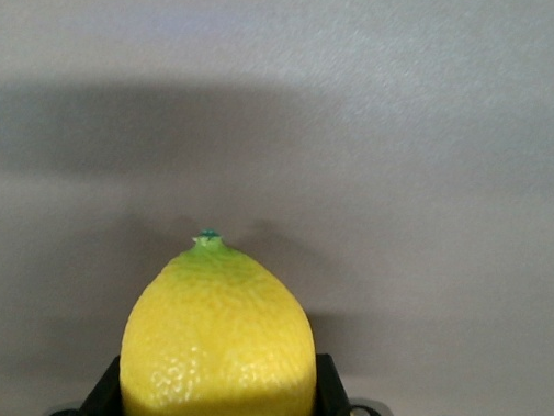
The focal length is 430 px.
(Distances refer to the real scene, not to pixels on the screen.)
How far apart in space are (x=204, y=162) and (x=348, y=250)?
0.197ft

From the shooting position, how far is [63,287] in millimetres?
153

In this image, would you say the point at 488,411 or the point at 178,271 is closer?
the point at 178,271

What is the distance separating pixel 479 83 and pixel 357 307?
8.8 centimetres

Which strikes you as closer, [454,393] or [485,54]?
[485,54]

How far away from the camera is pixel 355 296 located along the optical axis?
160 mm

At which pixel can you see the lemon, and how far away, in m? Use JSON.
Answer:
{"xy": [219, 346], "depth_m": 0.108}

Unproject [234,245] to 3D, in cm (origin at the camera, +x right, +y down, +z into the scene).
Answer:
(-1.6, 1.4, 15.3)

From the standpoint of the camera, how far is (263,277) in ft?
0.423

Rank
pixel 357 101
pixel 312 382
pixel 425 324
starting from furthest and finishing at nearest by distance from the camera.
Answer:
1. pixel 425 324
2. pixel 357 101
3. pixel 312 382

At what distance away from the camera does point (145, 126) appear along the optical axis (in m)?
0.141

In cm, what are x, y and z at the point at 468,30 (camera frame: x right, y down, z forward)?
(6.1, -5.7, 13.9)

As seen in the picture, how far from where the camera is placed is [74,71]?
13.5 cm

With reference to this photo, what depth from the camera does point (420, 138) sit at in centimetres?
14.7

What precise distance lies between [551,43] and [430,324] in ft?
0.342

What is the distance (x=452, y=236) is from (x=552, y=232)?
0.036 meters

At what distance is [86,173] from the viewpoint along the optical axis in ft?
0.471

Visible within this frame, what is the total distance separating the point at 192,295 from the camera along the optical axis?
116mm
